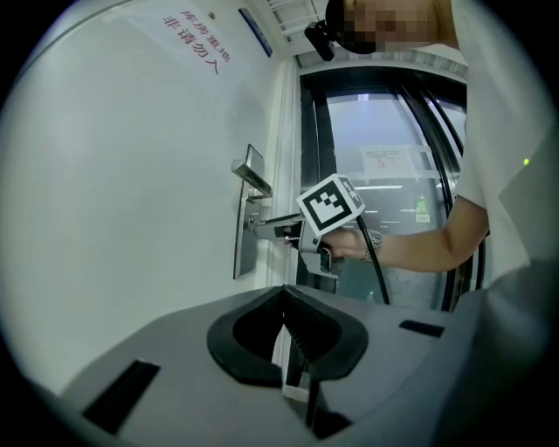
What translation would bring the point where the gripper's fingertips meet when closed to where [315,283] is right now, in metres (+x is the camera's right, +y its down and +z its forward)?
(0.180, 0.265, 0.535)

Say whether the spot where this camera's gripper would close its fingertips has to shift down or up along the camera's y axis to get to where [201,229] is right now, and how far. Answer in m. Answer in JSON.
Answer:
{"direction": "up", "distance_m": 0.043}

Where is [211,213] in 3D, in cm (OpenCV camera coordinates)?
(-12.2, -1.7, 22.1)

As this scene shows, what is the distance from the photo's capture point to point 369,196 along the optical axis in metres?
0.634

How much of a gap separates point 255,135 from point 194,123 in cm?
20.1

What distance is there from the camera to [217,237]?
0.232m

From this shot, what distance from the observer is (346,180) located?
18.5 cm

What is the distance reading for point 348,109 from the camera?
29.22 inches

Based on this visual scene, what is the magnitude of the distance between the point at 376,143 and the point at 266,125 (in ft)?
2.310

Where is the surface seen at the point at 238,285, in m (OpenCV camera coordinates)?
(-0.094, 0.143, 0.280)

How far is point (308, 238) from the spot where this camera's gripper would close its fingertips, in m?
0.092

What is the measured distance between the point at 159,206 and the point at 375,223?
810mm

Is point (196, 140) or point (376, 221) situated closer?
point (196, 140)

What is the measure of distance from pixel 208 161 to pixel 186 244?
0.148 metres

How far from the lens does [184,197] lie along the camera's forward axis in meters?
0.172

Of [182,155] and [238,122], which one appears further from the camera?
[238,122]

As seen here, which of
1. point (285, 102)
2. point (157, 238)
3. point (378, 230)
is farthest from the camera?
point (378, 230)

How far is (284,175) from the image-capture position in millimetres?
424

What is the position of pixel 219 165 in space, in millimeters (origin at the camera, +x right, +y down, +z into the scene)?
(-117, -112, 232)

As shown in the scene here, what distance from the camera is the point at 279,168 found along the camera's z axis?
0.402m

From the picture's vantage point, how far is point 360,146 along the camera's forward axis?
26.79 inches

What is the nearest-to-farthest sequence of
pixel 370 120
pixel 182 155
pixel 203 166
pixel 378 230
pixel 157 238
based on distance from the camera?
pixel 157 238
pixel 182 155
pixel 203 166
pixel 378 230
pixel 370 120

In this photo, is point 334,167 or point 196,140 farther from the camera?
point 334,167

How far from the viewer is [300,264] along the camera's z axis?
620 millimetres

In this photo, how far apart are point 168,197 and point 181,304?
158 millimetres

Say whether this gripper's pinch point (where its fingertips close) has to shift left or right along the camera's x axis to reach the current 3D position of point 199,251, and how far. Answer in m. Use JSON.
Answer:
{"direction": "left", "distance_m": 0.141}

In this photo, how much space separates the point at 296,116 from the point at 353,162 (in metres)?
0.418
